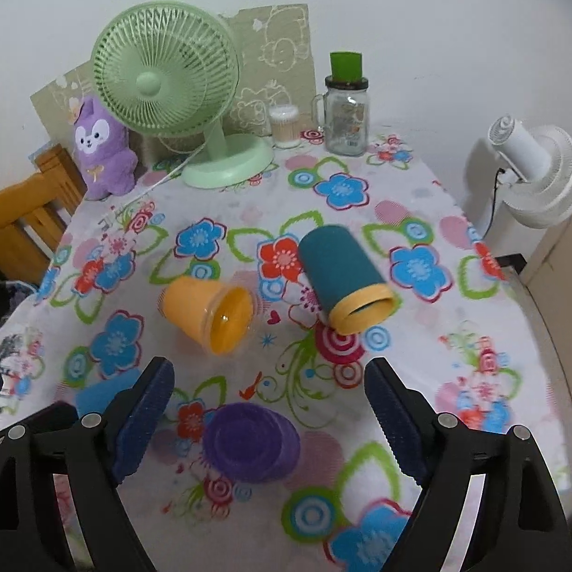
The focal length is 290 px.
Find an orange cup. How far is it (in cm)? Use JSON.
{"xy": [189, 297], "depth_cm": 25.5}
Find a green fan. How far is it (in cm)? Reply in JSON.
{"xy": [166, 62], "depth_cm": 24.3}
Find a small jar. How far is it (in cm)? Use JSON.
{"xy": [284, 116], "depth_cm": 45.4}
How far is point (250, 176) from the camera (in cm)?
45.9
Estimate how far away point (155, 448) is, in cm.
23.3
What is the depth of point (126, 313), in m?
0.334
